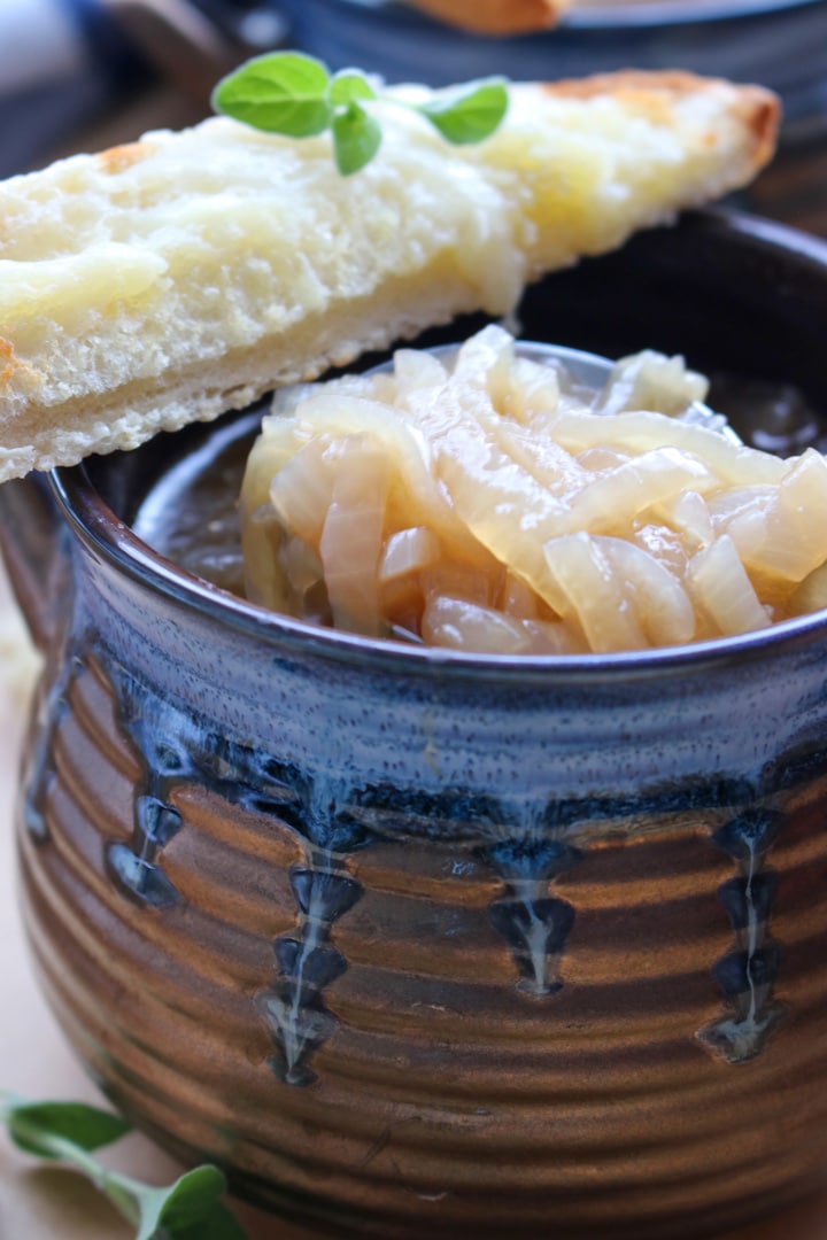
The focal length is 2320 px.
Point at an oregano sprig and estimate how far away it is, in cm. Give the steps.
Location: (346, 105)
Edges: (213, 94), (502, 117)
Apparent size = √((502 − 213)² + (117 − 94)²) = 290 px
Real size ≈ 3.8 cm
Distance from the camera = focal length × real size / apparent size = 2320 × 3.8 / 290 = 30.4 cm
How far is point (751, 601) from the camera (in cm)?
25.7
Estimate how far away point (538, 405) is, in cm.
28.1
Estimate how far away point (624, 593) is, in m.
0.25
